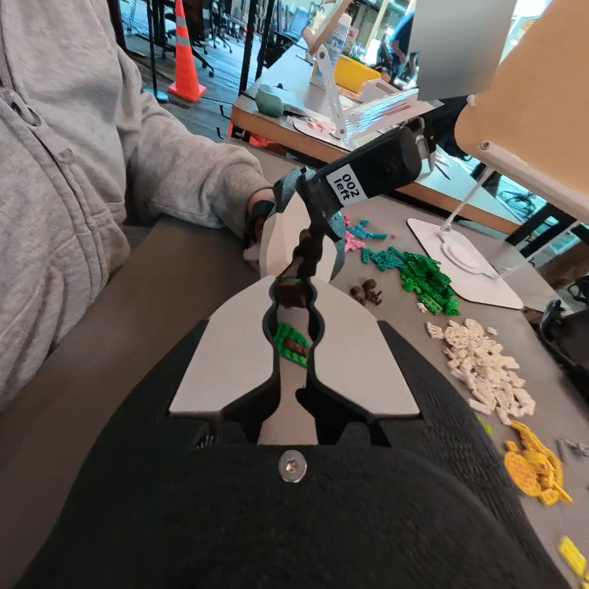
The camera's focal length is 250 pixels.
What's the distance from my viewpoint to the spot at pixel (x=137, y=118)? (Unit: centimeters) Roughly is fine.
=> Roughly 26cm from the viewpoint.
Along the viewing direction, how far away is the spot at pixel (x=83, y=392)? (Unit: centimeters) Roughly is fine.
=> Somewhere near 16cm.
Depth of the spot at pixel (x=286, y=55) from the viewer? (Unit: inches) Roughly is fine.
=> 54in.
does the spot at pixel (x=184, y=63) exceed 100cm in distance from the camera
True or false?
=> True.
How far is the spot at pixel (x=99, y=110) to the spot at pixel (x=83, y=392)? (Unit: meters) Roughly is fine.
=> approx 0.19m
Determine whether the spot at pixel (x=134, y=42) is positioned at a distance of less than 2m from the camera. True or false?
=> False.
